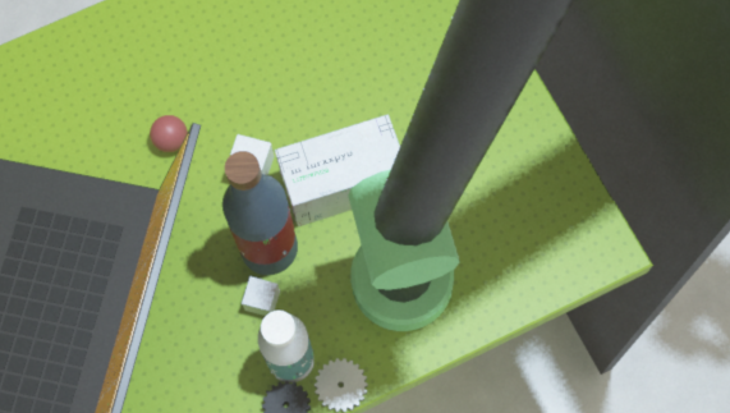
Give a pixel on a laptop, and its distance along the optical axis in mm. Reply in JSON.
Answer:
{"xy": [10, 330], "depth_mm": 1187}

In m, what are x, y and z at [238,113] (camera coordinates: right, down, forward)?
(-0.137, -0.101, 1.273)

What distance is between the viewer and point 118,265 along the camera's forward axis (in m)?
1.208

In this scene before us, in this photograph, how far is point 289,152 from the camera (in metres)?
1.182

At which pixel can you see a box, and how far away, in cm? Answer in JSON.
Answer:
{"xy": [334, 166], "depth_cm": 117.6}

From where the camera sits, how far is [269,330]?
105.3 centimetres

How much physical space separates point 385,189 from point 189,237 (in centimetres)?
34.2

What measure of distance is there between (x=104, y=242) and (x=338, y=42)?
33.3 centimetres

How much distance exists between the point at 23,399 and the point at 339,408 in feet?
1.021

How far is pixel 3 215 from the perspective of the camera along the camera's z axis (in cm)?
122.9

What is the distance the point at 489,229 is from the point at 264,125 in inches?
10.43

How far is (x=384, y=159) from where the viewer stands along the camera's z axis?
1.178 metres

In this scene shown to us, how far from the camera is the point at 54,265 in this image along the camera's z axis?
1.209 m

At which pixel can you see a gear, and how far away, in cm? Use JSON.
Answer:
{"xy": [336, 377], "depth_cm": 116.8}

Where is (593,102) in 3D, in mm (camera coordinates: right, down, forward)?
(256, -116, 1321)

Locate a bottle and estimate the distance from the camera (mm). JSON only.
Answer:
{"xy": [258, 216], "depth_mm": 1064}

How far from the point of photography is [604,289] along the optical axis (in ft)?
3.950

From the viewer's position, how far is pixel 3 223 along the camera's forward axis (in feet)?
4.022
